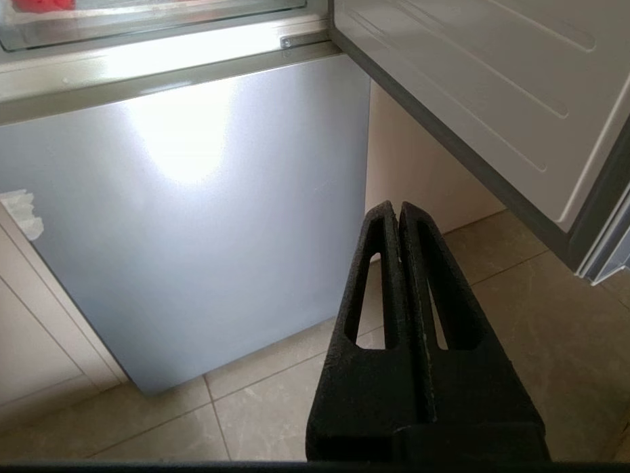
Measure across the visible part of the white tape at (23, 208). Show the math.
True size ≈ 7.5 cm
Opposite edges: (11, 191), (41, 232)
Size in the image = √((41 − 11)² + (232 − 191)²) = 51 px
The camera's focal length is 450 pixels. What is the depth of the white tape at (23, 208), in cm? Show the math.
Distance from the camera = focal length × true size / size in the image = 450 × 7.5 / 51 = 66.2 cm
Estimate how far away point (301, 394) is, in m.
1.104
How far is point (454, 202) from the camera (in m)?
1.307
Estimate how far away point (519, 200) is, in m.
0.434
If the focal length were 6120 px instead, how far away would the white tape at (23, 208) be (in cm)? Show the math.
Distance from the camera = focal length × true size / size in the image = 6120 × 7.5 / 51 = 900.0 cm
